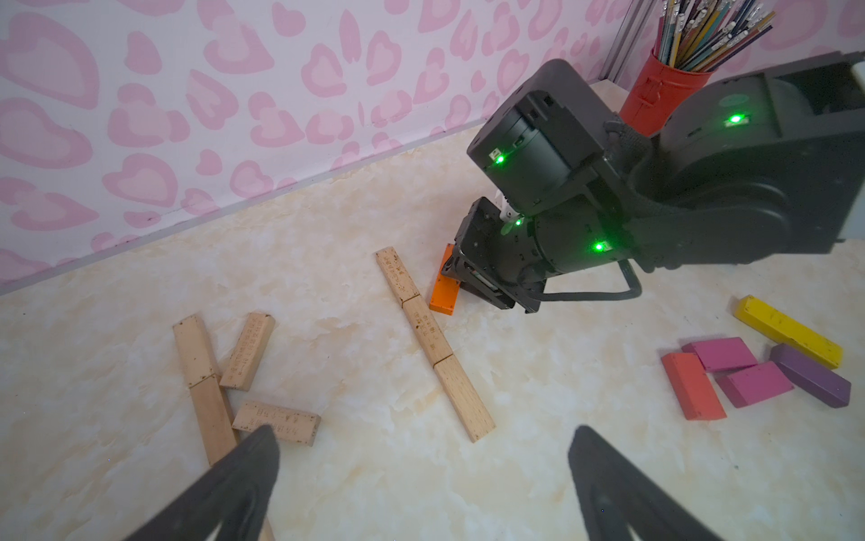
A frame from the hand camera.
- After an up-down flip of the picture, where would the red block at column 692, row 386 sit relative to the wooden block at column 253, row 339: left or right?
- right
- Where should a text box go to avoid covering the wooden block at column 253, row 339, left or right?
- right
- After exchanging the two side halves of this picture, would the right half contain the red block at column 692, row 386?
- no
